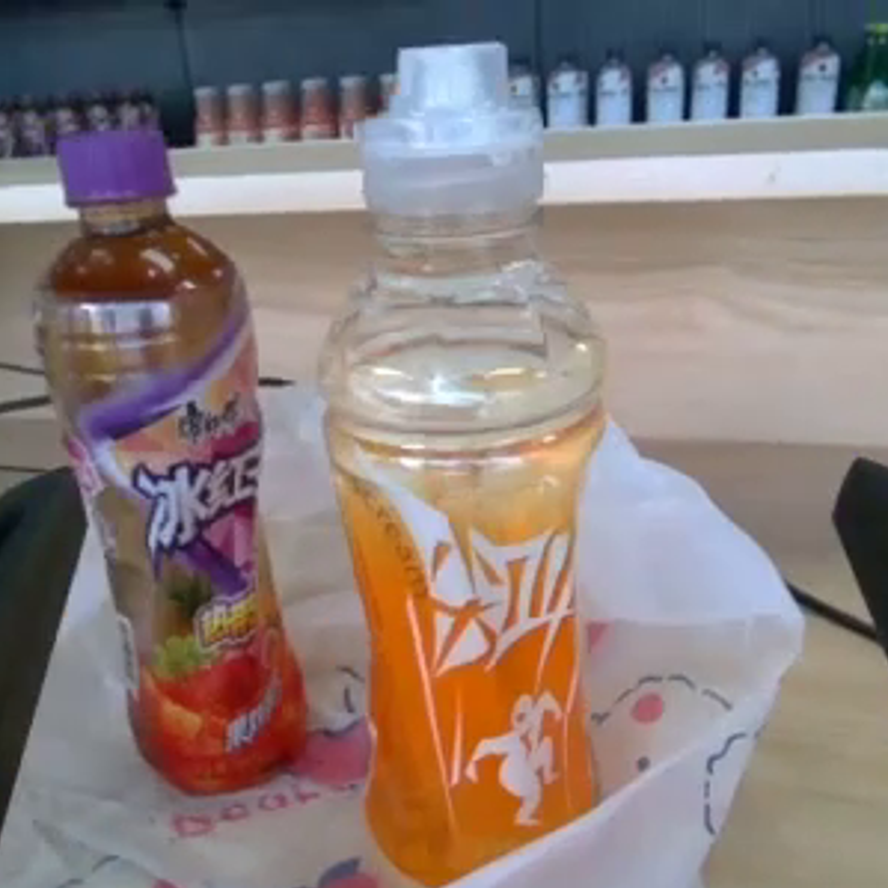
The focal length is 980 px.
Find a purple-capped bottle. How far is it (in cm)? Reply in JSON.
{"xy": [147, 340], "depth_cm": 26.8}
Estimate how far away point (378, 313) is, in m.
0.21
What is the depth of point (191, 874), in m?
0.32
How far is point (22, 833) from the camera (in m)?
0.33
